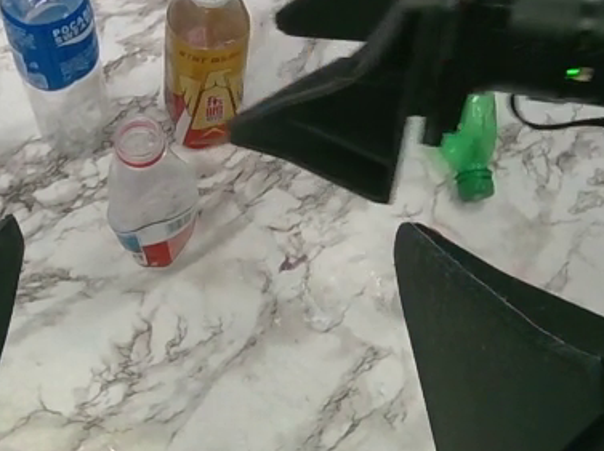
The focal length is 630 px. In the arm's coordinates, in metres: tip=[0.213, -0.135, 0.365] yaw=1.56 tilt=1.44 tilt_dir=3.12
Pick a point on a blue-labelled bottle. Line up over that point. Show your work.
Blue-labelled bottle: pixel (44, 3)
Where the gripper would land: (186, 448)
Error right in the picture: about -0.109 m
Error up in the picture: about 0.248 m
Picture right, in the arm's axes = (cos(yaw), sin(yaw)) = (cos(1.56), sin(1.56)) = (0.011, 1.000)
Picture up, in the arm's axes = (-sin(yaw), cos(yaw)) = (-1.000, 0.011)
Move = error right * picture right + error up * picture up = -0.109 * (0.011, 1.000) + 0.248 * (-1.000, 0.011) = (-0.249, -0.106) m
Target = tip + move = (0.213, -0.135) + (-0.249, -0.106) = (-0.036, -0.241) m
Length of the move = sqrt((-0.249)^2 + (-0.106)^2) = 0.271 m
Already lined up (within 0.02 m)? 0.271 >= 0.02, so no
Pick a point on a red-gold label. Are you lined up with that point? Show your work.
Red-gold label: pixel (204, 83)
Where the gripper would land: (186, 448)
Error right in the picture: about 0.002 m
Error up in the picture: about 0.246 m
Picture right, in the arm's axes = (cos(yaw), sin(yaw)) = (cos(1.56), sin(1.56)) = (0.011, 1.000)
Picture up, in the arm's axes = (-sin(yaw), cos(yaw)) = (-1.000, 0.011)
Move = error right * picture right + error up * picture up = 0.002 * (0.011, 1.000) + 0.246 * (-1.000, 0.011) = (-0.246, 0.005) m
Target = tip + move = (0.213, -0.135) + (-0.246, 0.005) = (-0.033, -0.130) m
Length of the move = sqrt((-0.246)^2 + 0.005^2) = 0.246 m
Lined up (within 0.02 m)? 0.246 >= 0.02, so no
